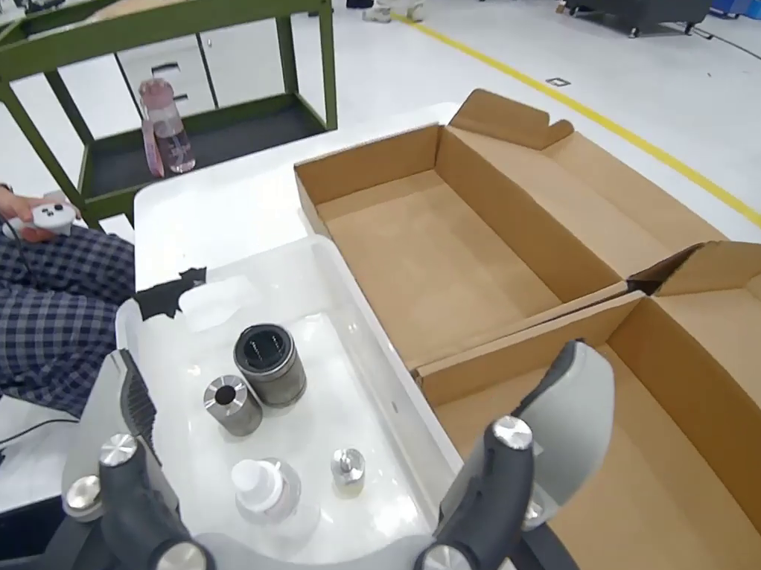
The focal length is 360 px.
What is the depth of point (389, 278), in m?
0.413
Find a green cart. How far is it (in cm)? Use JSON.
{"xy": [164, 23], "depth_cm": 62.4}
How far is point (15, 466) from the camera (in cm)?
56.9
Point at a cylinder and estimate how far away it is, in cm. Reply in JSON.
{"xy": [230, 403], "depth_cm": 29.2}
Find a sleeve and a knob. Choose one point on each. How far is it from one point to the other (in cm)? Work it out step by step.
Sleeve: pixel (268, 364), depth ≈ 29.2 cm
Knob: pixel (347, 470), depth ≈ 28.4 cm
Difference in the image plane ≈ 10.6 cm
Depth difference = 29.2 - 28.4 = 0.8 cm
Total distance = sqrt(difference in the image plane^2 + depth difference^2) = sqrt(10.6^2 + 0.8^2) = 10.6 cm
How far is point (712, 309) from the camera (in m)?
0.292
